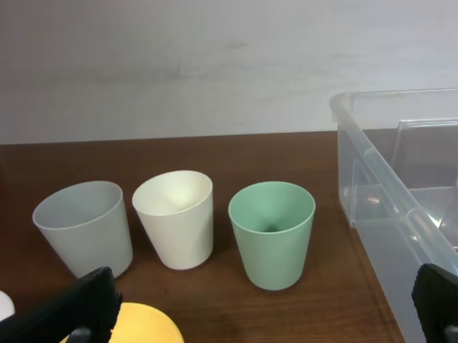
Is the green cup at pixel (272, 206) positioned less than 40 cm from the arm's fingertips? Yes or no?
yes
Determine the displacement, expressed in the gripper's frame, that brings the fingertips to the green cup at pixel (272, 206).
right by 0.3 cm, down by 10.0 cm, forward by 20.2 cm
